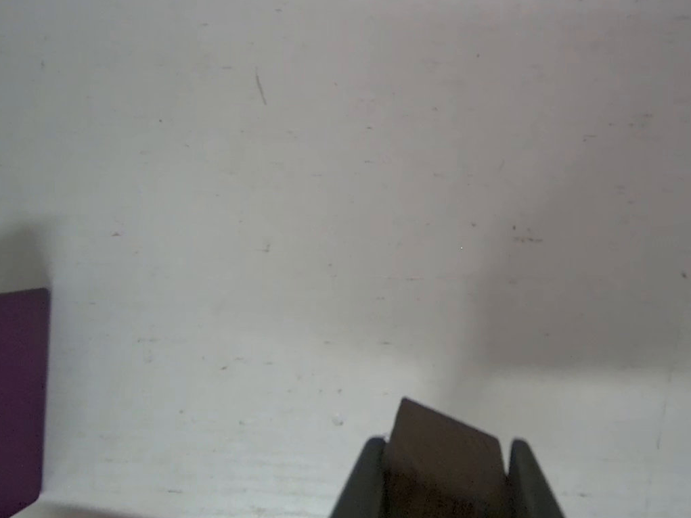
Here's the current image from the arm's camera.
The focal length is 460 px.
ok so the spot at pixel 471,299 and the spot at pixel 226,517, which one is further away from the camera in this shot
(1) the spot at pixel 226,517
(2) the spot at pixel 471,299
1
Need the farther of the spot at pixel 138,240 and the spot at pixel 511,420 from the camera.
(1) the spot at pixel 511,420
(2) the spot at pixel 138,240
2
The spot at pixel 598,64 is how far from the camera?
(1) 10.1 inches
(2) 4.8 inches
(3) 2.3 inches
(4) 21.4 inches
2
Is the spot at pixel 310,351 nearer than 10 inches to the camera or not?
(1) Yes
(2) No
1
